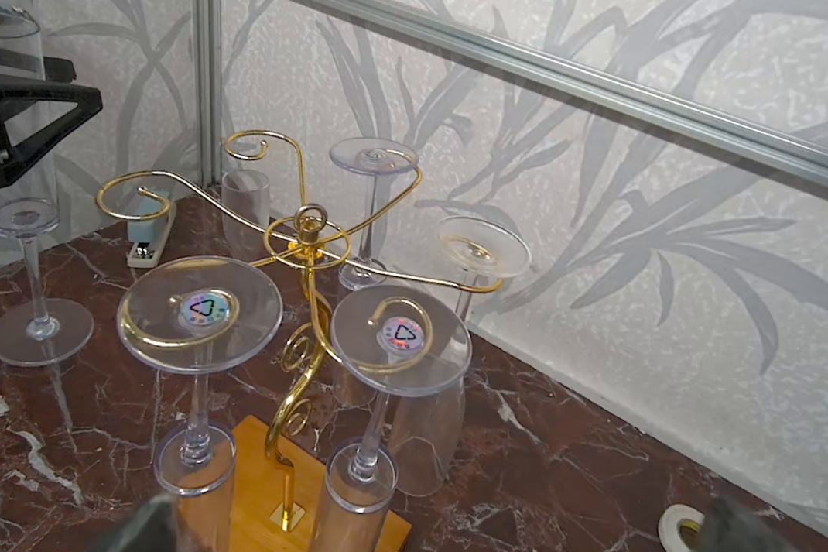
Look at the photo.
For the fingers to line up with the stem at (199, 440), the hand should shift 128 mm to the left.
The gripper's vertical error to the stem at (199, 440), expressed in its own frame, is 149 mm down.
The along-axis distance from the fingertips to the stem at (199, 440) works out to 151 mm.
